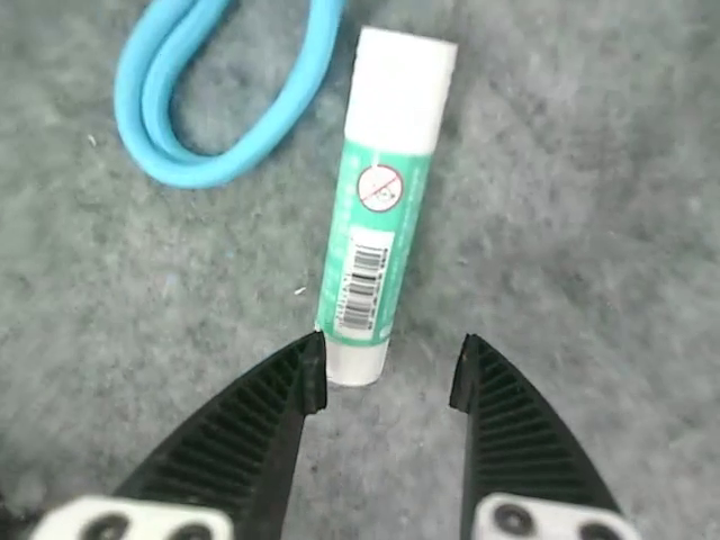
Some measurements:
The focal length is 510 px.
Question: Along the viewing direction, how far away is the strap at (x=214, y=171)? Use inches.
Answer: Close to 4.8 in.

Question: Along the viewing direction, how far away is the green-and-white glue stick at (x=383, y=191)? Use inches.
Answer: Close to 4.3 in.

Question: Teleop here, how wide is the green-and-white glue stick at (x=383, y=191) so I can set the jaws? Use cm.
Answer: About 1.9 cm across.

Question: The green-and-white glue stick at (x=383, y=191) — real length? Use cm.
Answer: Best guess, 8.4 cm.

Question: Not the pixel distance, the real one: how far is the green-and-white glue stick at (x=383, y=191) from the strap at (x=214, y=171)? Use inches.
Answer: Best guess: 1.7 in.

